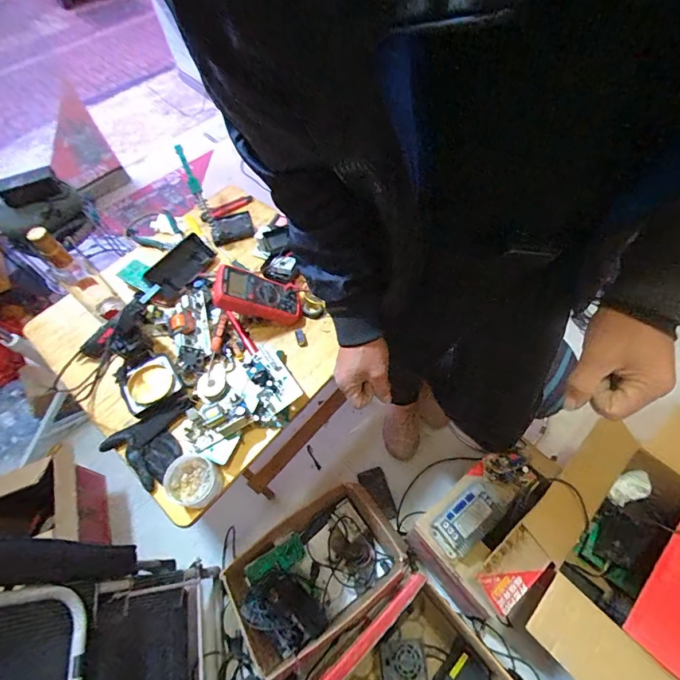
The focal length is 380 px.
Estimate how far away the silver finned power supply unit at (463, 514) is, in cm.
86.4
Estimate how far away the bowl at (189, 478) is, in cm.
67.2
